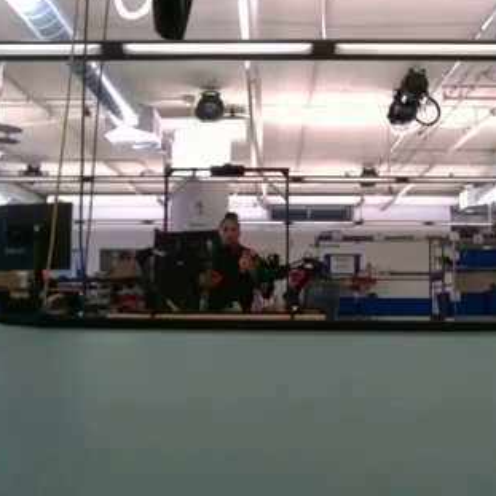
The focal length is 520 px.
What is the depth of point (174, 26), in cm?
45.7
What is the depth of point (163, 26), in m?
0.458
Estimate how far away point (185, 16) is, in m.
0.478
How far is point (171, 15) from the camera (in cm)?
44.8
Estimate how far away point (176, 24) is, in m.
0.456
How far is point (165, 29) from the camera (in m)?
0.461
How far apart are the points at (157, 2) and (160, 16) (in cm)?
1.3
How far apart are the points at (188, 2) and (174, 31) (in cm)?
4.9
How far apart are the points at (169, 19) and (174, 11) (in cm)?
1.0
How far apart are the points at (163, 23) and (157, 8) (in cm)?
1.2
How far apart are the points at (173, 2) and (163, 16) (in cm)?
1.6
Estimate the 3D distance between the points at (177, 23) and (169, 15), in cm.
1.0
